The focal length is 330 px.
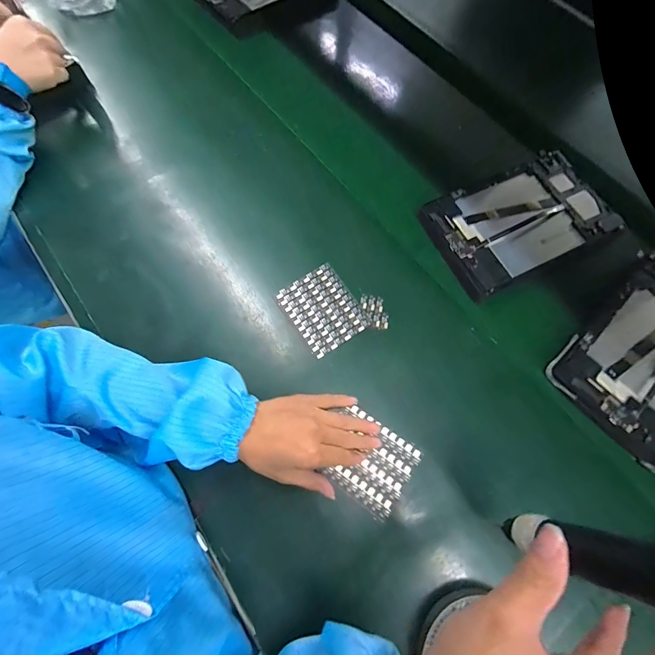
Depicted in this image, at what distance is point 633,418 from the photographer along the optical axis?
1.159ft

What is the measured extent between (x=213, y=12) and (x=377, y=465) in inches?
30.62

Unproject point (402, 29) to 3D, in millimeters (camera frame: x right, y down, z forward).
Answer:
(157, -622, 687)

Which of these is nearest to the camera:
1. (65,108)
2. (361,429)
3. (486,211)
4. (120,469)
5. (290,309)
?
(120,469)

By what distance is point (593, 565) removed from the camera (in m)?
0.211

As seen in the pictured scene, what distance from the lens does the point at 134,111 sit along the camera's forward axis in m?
0.533

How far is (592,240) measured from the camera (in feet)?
1.423

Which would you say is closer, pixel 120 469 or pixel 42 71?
pixel 120 469

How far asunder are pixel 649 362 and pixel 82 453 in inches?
22.38

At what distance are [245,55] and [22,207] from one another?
45.5cm

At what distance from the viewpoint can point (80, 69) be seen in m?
0.509

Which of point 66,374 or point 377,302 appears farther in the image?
point 377,302

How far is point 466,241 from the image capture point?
16.68 inches

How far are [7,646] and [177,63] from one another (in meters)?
0.734

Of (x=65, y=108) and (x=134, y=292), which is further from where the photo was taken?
(x=65, y=108)

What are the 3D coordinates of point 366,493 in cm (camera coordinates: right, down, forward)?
(4.1, 17.3, 34.3)

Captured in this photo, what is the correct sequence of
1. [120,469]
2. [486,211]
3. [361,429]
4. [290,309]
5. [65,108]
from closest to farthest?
[120,469] → [361,429] → [290,309] → [486,211] → [65,108]

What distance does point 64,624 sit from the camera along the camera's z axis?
16.1cm

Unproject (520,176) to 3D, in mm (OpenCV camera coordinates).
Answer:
(274, -214, 467)

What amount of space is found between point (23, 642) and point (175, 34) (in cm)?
79.9

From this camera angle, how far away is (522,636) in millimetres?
172

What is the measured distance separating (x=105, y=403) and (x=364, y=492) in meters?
0.262

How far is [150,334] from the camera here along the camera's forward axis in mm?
397
